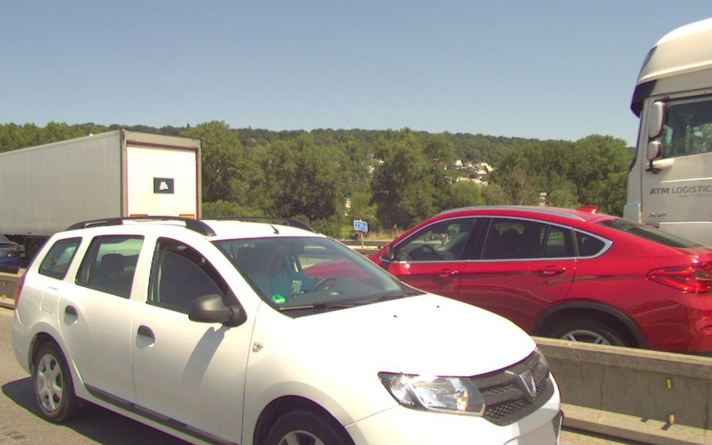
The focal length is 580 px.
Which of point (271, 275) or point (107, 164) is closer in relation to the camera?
point (271, 275)

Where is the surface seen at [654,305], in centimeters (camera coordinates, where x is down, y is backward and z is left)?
(61, -458, -225)

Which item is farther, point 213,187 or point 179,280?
point 213,187

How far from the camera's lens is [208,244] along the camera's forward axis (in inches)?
200

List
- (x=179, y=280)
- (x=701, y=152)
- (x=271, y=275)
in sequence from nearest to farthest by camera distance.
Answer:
(x=271, y=275)
(x=179, y=280)
(x=701, y=152)

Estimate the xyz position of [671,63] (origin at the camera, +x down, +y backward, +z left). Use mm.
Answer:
(-1862, -7272, -3784)

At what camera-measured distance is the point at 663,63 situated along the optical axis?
24.3 feet

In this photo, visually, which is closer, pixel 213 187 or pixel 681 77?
pixel 681 77

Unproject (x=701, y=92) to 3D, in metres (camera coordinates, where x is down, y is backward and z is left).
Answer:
(-1.48, -7.04, -3.99)

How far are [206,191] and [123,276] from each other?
11755mm

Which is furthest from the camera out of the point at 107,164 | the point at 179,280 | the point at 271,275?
the point at 107,164

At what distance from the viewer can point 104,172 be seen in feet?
49.8

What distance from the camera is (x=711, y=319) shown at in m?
4.36

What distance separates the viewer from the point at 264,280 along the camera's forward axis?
16.0 feet

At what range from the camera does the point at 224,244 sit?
515 cm

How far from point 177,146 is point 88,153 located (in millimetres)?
2584

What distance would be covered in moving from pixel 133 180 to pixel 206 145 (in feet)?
8.72

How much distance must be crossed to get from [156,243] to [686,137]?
19.6ft

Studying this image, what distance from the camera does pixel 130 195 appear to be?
14.6 meters

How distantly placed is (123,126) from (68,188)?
330 centimetres

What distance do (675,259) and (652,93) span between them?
384 cm

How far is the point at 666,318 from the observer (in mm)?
4536

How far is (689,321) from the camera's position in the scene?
4473 millimetres
